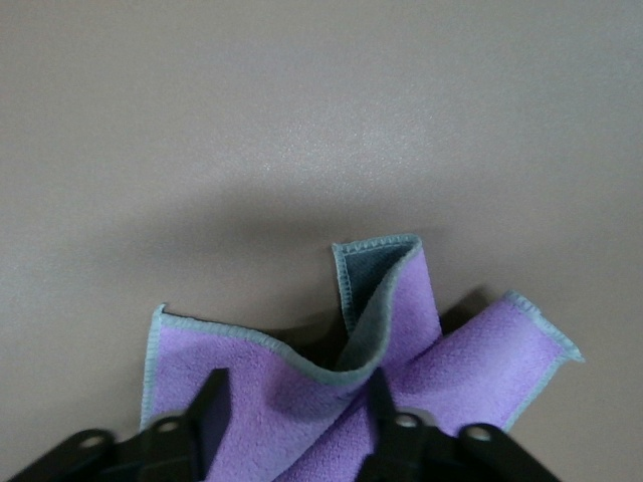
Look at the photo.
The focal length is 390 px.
the cloth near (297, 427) depth (centimetres)	17.3
claw alignment to the cloth (centimetres; use signs: + is right and up)	(-0.1, -2.4)
